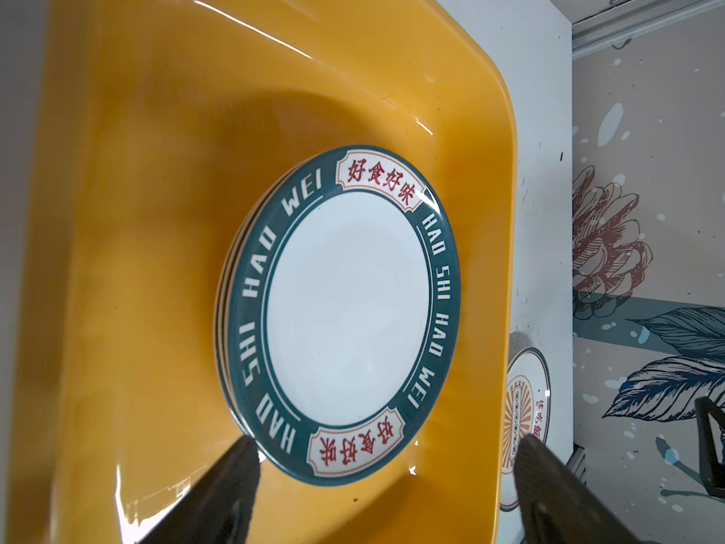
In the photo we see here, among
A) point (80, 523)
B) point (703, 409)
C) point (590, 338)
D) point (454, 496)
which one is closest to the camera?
point (80, 523)

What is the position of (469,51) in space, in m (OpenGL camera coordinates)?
(0.066, 0.127, -0.195)

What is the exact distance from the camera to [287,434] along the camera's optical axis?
0.17m

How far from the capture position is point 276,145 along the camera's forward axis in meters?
0.19

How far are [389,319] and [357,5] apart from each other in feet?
0.56

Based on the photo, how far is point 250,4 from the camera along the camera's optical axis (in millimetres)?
162

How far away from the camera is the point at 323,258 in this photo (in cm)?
18.9

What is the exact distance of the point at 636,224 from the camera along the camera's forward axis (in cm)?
52.5

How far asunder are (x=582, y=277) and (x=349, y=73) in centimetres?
59.7

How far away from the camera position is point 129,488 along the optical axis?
157 mm

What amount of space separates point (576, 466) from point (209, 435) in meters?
0.73

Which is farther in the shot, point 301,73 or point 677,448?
point 677,448

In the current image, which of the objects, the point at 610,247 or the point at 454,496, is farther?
the point at 610,247

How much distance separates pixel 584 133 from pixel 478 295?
0.51 metres

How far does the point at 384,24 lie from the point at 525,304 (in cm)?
37.0

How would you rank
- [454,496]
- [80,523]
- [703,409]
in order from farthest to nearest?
[703,409] → [454,496] → [80,523]

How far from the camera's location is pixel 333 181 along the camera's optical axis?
17.8 cm

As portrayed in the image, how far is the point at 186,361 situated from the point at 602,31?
2.370 feet

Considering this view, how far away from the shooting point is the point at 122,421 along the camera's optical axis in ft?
0.50

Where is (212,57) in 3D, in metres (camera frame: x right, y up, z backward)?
(-0.072, 0.098, -0.164)

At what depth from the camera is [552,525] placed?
2.98 inches

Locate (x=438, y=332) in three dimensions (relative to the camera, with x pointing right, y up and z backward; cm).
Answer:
(6.0, -4.4, -25.5)

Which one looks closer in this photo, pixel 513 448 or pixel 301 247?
pixel 301 247
